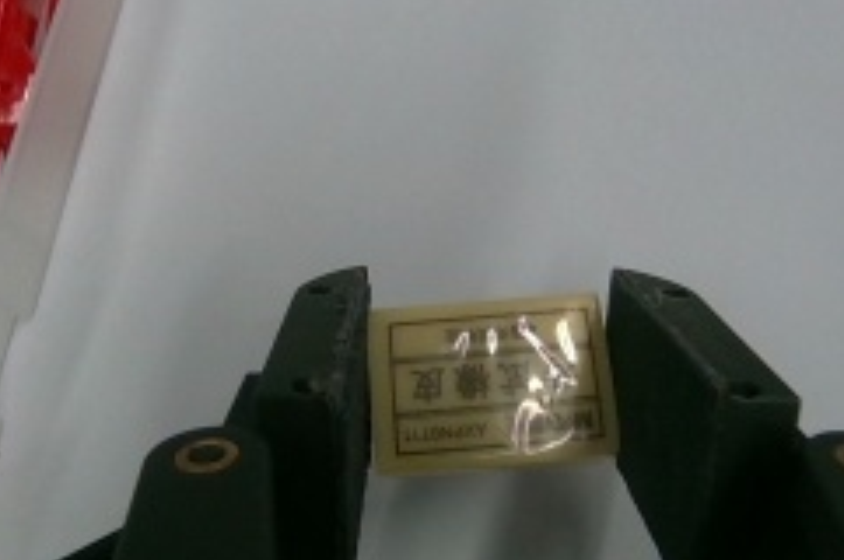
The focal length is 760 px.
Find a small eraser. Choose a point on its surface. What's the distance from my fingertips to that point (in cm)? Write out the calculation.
Where the fingertips would meet: pixel (488, 330), depth ~ 11.4 cm
Small eraser: pixel (492, 383), depth ~ 9.5 cm
Ahead = object depth - fingertip depth = 9.5 - 11.4 = -1.9 cm
Right of the fingertips ~ -0.1 cm
Down from the fingertips ~ 0.5 cm
Total distance = sqrt(ahead**2 + right**2 + down**2) = sqrt((-1.9)**2 + (-0.1)**2 + 0.5**2) = 2.0 cm
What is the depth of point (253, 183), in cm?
14.1
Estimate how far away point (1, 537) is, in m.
0.12
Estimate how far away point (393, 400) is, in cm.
9.5
